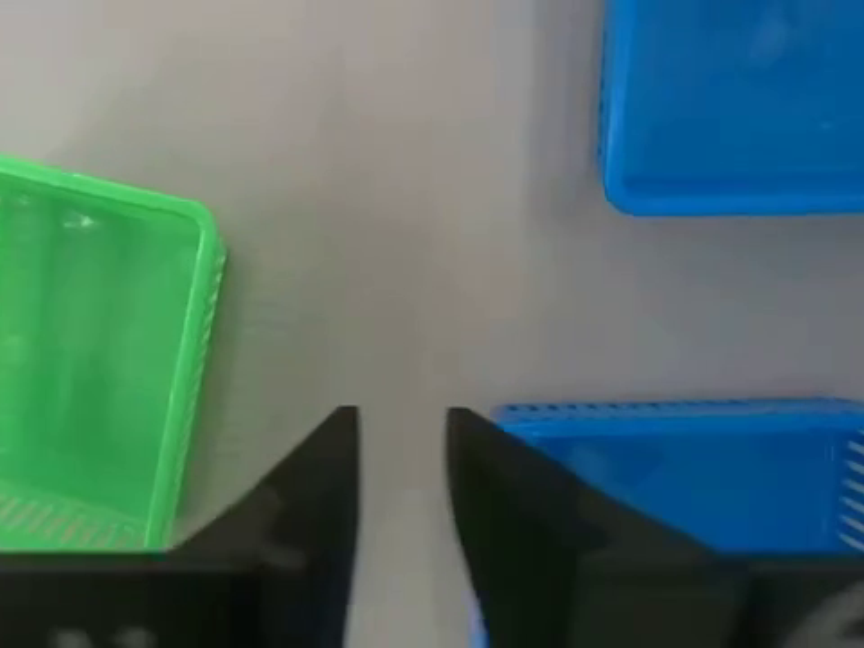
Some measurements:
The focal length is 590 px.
The lateral move that lines the hand up with the green basket located at (x=31, y=272) is 139 mm to the left.
Ignoring sideways offset, the green basket located at (x=31, y=272) is ahead of the fingertips along the approach axis by 130 mm.
To be in line with the blue basket located at (x=764, y=92), the fingertips should slide 131 mm to the right.
